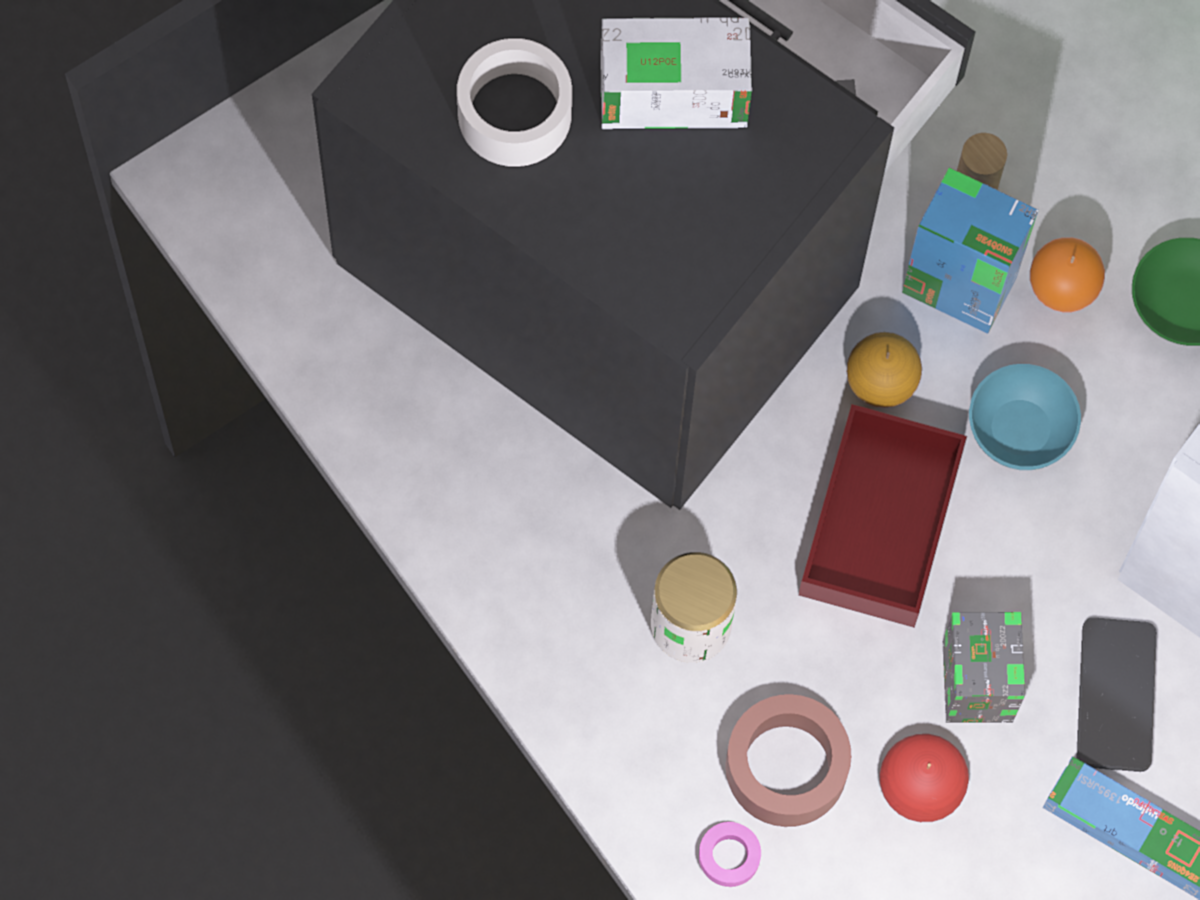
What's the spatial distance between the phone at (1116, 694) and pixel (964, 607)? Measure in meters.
about 0.16 meters

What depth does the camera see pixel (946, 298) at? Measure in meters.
about 3.61 meters

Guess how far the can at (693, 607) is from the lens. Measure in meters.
about 3.43 meters

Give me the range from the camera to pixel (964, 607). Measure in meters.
about 3.55 meters

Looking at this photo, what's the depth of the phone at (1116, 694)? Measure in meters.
about 3.51 meters

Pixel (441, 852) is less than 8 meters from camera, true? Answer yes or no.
yes

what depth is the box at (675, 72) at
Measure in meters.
about 3.23 meters

